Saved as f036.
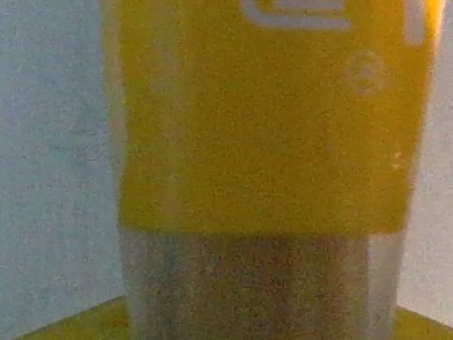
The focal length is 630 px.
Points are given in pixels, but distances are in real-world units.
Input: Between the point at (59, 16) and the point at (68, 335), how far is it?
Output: 92 millimetres
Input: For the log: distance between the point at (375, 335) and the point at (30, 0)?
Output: 121 millimetres
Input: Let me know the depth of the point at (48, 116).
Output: 143 millimetres
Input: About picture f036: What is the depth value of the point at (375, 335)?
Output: 56 millimetres
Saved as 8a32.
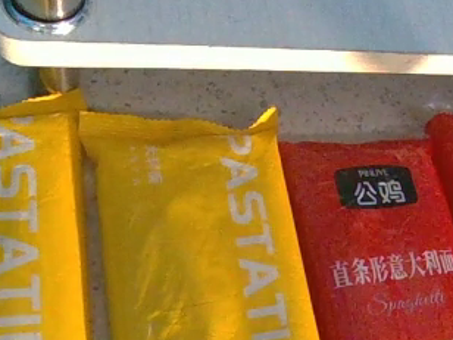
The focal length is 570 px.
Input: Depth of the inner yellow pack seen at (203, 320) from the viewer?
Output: 220 millimetres
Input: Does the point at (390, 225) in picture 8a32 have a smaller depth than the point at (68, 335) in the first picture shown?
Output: Nope
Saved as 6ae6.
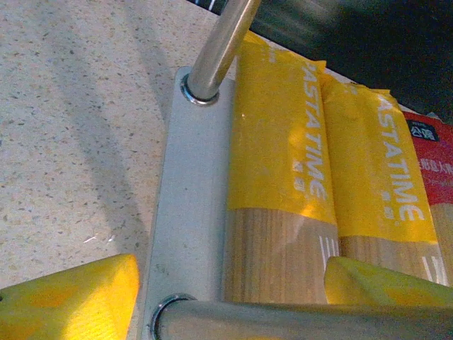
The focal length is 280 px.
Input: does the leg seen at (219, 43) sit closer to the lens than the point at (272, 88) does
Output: Yep
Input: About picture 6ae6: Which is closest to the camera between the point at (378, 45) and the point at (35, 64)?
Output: The point at (35, 64)
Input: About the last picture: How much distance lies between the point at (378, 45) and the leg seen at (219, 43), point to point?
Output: 303 millimetres
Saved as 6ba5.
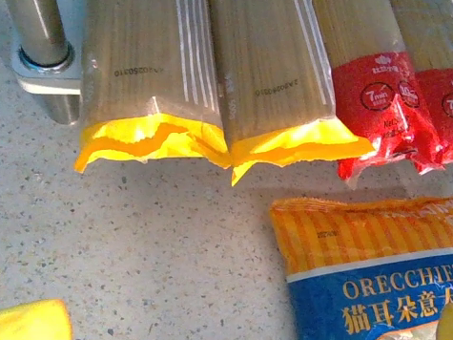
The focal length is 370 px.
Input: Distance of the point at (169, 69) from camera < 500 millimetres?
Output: Yep
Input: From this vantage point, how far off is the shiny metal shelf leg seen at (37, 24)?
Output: 201 millimetres
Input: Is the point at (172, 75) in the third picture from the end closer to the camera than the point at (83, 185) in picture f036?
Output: Nope
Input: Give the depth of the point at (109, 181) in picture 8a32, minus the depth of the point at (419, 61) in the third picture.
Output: -137 millimetres
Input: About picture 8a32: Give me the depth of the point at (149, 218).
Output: 234 millimetres
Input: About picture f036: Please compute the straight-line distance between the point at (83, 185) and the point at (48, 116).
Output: 18 millimetres
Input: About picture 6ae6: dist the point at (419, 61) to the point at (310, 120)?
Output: 293 millimetres
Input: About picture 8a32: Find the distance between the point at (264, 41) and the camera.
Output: 236 millimetres
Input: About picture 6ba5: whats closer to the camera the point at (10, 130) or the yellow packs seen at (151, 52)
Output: The yellow packs seen at (151, 52)
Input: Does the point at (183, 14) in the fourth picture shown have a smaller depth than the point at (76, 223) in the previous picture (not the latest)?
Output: Nope
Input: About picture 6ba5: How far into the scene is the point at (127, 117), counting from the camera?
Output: 196 millimetres
